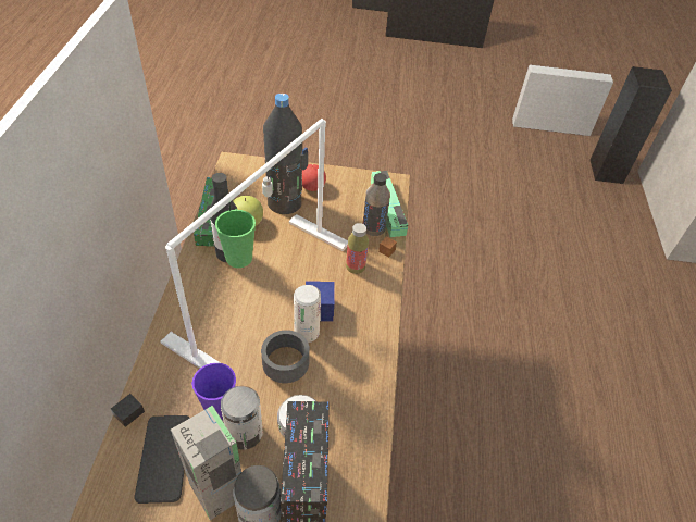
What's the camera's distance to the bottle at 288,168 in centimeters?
Somewhere near 140.7 centimetres.

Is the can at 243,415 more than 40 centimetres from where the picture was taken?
Yes.

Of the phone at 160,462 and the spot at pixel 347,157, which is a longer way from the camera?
the spot at pixel 347,157

